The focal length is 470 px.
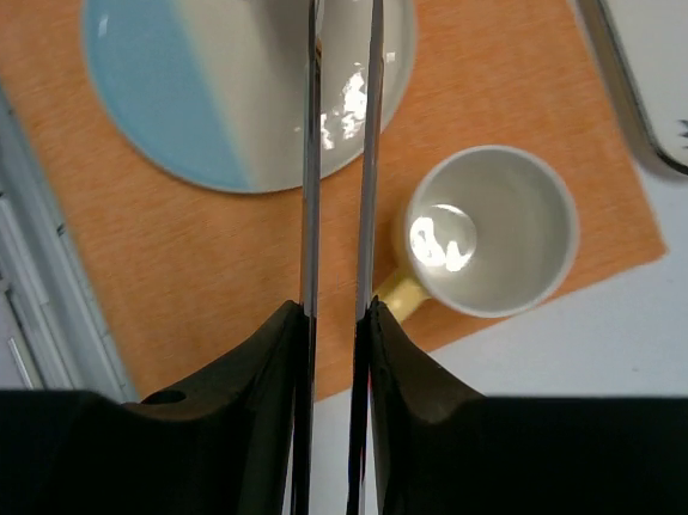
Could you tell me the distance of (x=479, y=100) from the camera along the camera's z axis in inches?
12.38

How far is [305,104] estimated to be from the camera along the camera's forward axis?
30.2 cm

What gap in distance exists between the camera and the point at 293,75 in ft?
1.000

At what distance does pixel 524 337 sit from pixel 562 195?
14.0cm

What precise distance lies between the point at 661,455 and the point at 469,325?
0.940ft

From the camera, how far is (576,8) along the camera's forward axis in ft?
1.052

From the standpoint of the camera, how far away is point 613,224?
12.16 inches

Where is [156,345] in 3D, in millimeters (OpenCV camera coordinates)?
(-121, 57, 303)

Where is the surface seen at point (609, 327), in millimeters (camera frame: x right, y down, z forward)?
(190, 51, 328)

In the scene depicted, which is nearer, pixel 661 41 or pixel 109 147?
pixel 109 147

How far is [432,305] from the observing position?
1.012 ft

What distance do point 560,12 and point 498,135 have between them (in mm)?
92

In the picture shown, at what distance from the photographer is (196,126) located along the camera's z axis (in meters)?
0.302

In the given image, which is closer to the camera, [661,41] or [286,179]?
[286,179]

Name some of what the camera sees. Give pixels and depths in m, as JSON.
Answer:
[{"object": "yellow handle", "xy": [403, 294], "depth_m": 0.224}, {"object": "plate", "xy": [175, 75], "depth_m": 0.301}]

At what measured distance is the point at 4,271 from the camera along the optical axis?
313mm

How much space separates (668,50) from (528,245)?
8.27 inches

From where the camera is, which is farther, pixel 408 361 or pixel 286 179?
pixel 286 179
